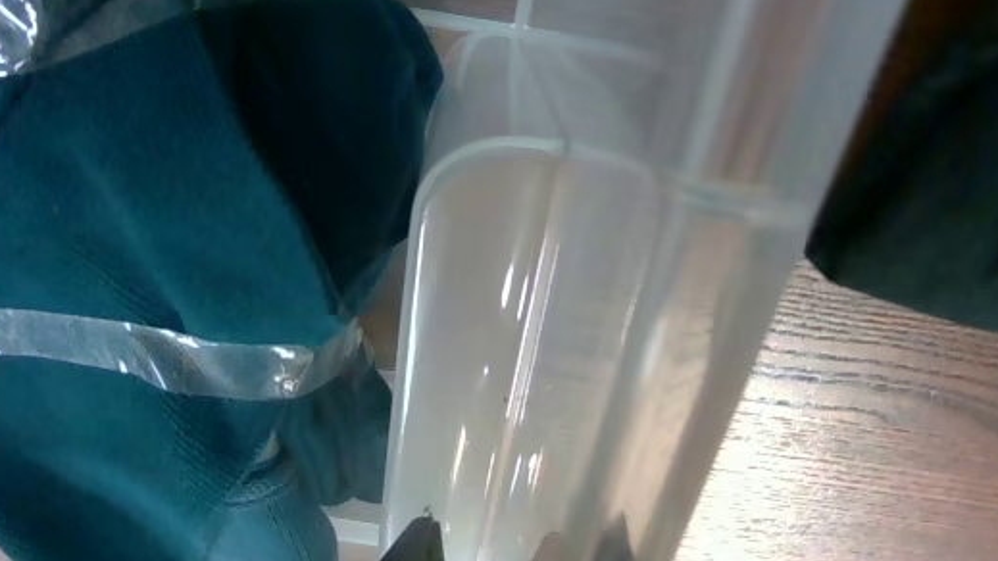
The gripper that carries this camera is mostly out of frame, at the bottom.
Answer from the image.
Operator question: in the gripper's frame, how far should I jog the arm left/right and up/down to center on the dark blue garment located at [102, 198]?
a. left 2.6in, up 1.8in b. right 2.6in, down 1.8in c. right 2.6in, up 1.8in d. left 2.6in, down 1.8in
a

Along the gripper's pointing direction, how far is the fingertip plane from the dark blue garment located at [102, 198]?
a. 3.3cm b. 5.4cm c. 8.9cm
a

